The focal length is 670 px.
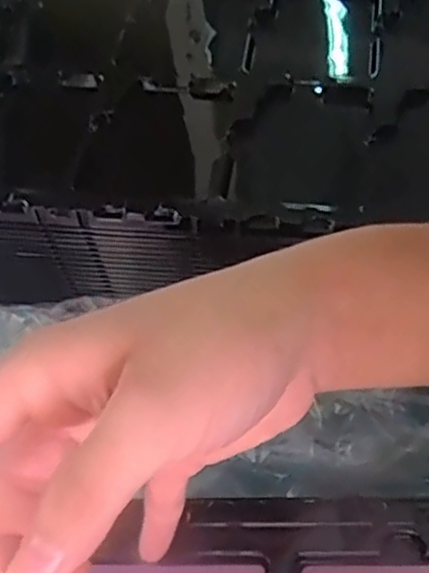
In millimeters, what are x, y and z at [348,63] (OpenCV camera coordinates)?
(83, -134, 431)

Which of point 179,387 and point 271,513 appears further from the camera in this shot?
point 271,513

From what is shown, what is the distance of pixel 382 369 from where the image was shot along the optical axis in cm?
24.7

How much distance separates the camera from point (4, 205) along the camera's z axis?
15.11 inches

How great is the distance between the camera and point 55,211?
37.7 cm

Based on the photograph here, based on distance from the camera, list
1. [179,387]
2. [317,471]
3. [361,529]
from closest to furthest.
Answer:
[179,387], [361,529], [317,471]

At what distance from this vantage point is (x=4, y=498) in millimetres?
227

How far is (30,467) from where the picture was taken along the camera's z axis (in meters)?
0.23

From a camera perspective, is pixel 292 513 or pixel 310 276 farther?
pixel 292 513

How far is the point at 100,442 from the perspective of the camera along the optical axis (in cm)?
17.4

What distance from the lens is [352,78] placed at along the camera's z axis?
42.4 cm

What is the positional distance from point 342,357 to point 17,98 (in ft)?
0.99

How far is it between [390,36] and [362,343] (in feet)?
0.92

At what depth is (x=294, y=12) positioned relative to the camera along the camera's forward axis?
0.47 m

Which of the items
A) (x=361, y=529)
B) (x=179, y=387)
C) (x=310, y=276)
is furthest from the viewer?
(x=361, y=529)

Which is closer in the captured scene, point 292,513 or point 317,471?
point 292,513

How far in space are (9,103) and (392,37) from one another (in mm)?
242

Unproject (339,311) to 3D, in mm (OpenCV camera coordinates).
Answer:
(41, 9, 217)

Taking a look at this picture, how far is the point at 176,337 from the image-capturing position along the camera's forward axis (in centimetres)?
19.0

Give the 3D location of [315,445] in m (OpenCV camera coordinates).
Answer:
(0.056, 0.088, 0.361)

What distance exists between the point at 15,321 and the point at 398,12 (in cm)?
31.6

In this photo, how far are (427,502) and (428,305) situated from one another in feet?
0.32

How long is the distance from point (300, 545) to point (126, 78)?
0.986ft
